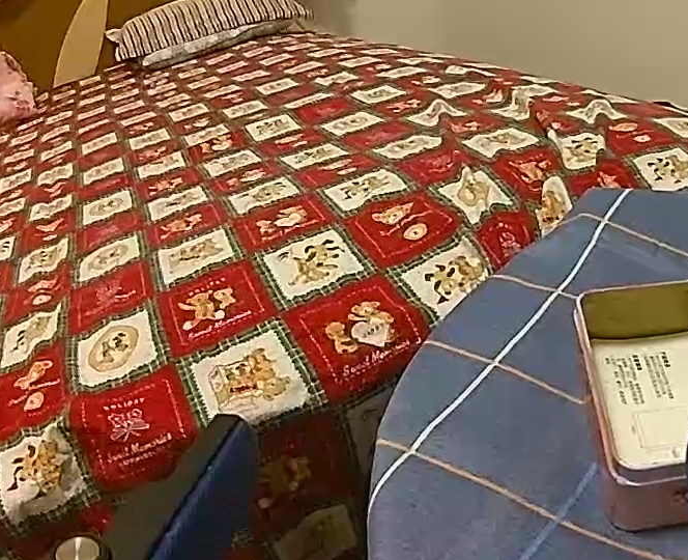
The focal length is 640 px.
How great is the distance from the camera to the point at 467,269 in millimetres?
531

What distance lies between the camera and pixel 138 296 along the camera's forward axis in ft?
1.900

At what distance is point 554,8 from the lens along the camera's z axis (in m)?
1.944

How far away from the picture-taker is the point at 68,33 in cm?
194.9

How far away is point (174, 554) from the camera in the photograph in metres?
0.086

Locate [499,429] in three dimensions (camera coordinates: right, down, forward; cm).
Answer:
(8.8, 8.7, 35.3)

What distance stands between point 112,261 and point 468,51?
2.159 m

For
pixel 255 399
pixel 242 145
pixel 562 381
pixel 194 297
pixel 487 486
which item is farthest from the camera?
pixel 242 145

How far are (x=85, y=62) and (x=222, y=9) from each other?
0.548 meters

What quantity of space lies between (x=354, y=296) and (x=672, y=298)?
0.250 m

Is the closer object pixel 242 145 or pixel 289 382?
pixel 289 382

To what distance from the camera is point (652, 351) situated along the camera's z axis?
38.2cm

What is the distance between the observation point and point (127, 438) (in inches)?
17.04

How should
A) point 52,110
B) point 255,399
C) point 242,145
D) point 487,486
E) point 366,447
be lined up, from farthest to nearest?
point 52,110 → point 242,145 → point 366,447 → point 255,399 → point 487,486

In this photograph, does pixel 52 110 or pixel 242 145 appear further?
pixel 52 110

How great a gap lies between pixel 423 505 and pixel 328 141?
65.5 centimetres

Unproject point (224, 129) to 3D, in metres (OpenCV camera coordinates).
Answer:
(-0.214, -0.257, 1.077)

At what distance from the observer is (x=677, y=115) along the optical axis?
2.516 feet

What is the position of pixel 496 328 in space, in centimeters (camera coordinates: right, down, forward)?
(10.5, 3.4, 43.3)

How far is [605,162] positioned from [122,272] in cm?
51.4

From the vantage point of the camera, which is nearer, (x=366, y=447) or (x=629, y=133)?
(x=366, y=447)

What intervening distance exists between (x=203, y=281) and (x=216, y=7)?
1.576 meters

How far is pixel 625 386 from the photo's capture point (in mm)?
362
